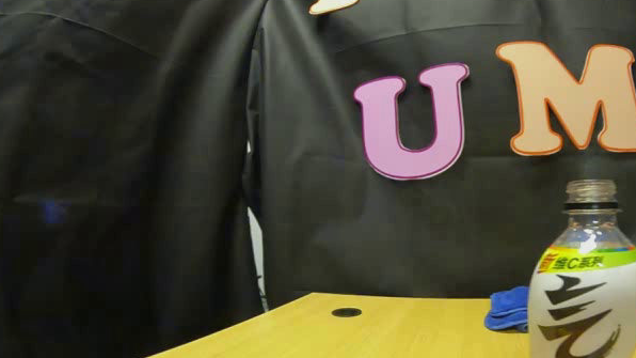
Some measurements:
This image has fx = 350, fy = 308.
Is it the spot at pixel (440, 142) or the spot at pixel (234, 15) that's closer to the camera?
The spot at pixel (440, 142).
Who's farther from the camera here, the spot at pixel (140, 329) or the spot at pixel (435, 260)?
The spot at pixel (435, 260).
Depth estimate for the spot at pixel (608, 39), please. In cm, please.
58.0 centimetres.
Give me the depth of the spot at pixel (416, 240). In cm, please.
81.1 centimetres.
